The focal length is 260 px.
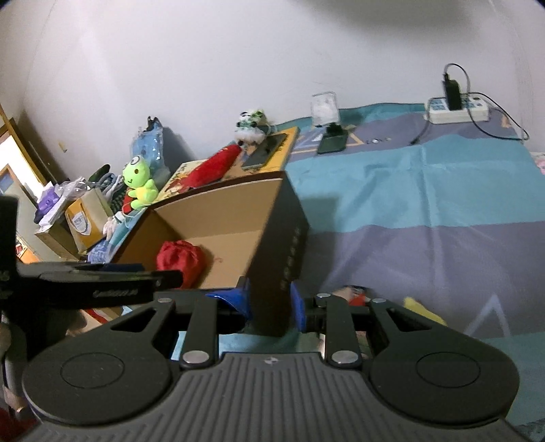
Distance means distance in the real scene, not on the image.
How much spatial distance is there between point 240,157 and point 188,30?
43.8 cm

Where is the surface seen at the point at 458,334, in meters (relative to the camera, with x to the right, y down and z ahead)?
(0.060, 0.036, 0.060)

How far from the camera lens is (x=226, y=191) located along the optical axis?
420 millimetres

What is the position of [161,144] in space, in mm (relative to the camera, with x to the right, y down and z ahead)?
(-395, -280, 814)

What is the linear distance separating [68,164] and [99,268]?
5.822 feet

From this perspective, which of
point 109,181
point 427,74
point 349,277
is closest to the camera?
point 349,277

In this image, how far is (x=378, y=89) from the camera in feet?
1.79

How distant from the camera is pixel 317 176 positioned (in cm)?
50.0

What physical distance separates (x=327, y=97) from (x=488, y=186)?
1.297ft

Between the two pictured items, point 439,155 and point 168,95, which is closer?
point 439,155

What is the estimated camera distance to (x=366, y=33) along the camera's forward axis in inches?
17.47

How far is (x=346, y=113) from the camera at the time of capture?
0.62 meters

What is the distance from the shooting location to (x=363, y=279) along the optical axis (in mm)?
296

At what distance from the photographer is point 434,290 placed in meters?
0.24

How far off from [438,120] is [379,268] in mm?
407

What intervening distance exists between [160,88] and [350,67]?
0.63 m

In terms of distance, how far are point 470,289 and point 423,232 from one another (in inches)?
4.25

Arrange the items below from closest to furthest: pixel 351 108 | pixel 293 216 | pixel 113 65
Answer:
pixel 293 216
pixel 351 108
pixel 113 65

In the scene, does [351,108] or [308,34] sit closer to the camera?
[308,34]

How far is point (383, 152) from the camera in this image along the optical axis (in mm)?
450

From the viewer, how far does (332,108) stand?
0.53 metres

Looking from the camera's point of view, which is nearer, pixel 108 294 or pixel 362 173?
pixel 108 294

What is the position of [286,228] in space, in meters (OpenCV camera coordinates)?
(0.018, 0.007, 0.324)
